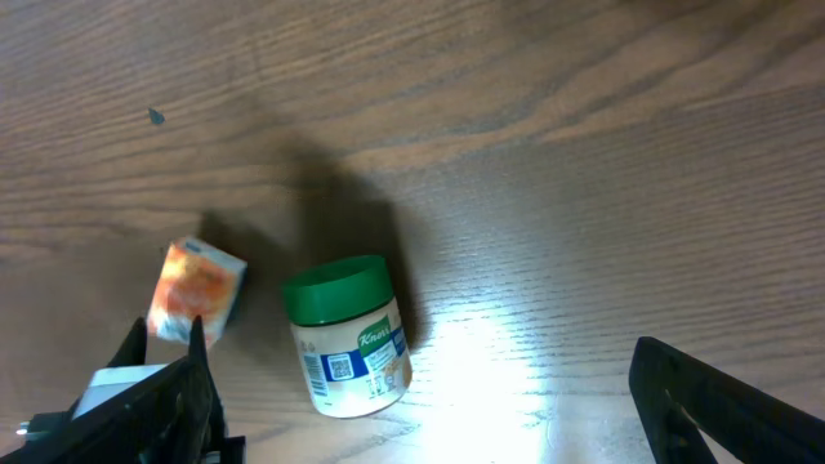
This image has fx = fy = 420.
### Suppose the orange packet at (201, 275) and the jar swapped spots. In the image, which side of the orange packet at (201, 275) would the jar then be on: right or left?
Left.

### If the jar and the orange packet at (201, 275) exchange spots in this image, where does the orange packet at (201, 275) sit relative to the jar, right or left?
Right.

